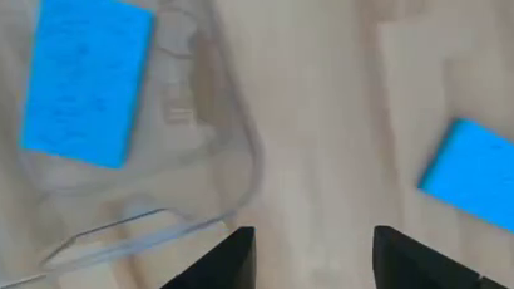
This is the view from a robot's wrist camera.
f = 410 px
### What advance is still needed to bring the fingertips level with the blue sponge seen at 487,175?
198 mm

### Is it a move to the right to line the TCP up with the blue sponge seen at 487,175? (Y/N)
Y

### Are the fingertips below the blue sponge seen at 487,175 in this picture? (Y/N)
Y

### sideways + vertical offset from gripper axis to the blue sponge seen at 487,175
149 mm to the right / 50 mm down

